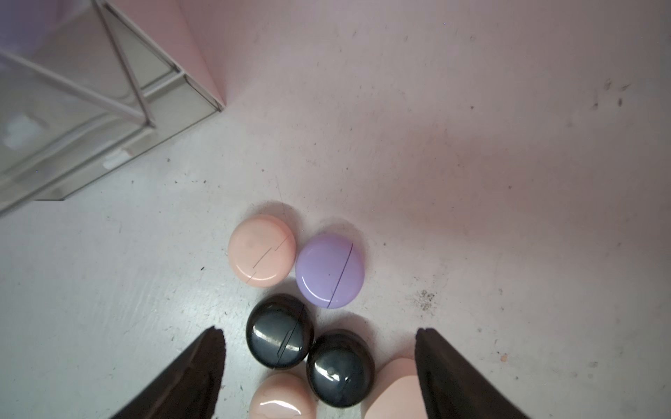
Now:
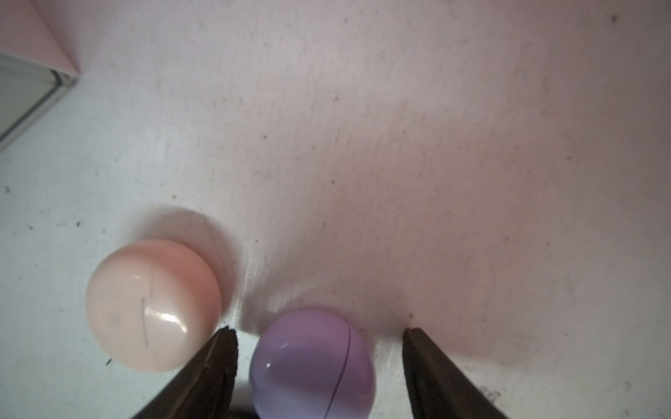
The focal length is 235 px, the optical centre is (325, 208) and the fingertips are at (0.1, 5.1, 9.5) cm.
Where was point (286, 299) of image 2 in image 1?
[316, 231]
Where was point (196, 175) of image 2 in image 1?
[277, 160]
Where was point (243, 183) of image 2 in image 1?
[301, 166]
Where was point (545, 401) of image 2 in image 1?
[458, 300]
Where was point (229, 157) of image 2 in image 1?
[295, 152]
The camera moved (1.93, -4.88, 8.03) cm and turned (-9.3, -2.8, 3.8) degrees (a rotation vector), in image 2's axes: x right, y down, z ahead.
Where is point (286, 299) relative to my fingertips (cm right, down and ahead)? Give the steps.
In image 1: (316, 231)
Lens distortion: small
Corrected for the turn = (316, 231) rotated by (9.3, 2.8, -3.8) degrees = (328, 193)
Shift in y = 193 - 299 = -106 px
Pixels from centre = 193 - 208 = -15 px
Depth = (focal length × move down - pixels from centre × move ahead) / shift = (235 × (-4.88) - (-15) × 8.03) / (-106) = (-1146.8 - (-120.45)) / (-106) = -1026.35 / (-106) = 9.7 cm
Right of the camera ≈ -1.6 cm
Down from the camera ≈ 3.5 cm
From the fingertips = (right, down, depth) - fingertips = (-1.6, 3.5, 9.7) - (0.1, 5.1, 9.5) = (-1.7, -1.6, 0.2) cm
Between the fingers? maybe
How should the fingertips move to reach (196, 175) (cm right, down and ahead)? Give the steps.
In image 1: (277, 160)
Lens distortion: small
Corrected for the turn = (277, 160) rotated by (9.3, 2.8, -3.8) degrees = (282, 122)
Shift in x = 282 - 196 = 86 px
Pixels from centre = 282 - 325 = -43 px
Depth = (focal length × move right - pixels from centre × move ahead) / shift = (235 × 1.93 - (-43) × 8.03) / 86 = (453.55 - (-345.29)) / 86 = 798.84 / 86 = 9.3 cm
Right of the camera = (x - centre x) × depth / focal length = (196 - 325) × 9.3 / 235 = -5.1 cm
Down from the camera = (y - centre y) × depth / focal length = (175 - 208) × 9.3 / 235 = -1.3 cm
From the fingertips = (right, down, depth) - fingertips = (-5.1, -1.3, 9.3) - (0.1, 5.1, 9.5) = (-5.2, -6.4, -0.2) cm
Between the fingers? no
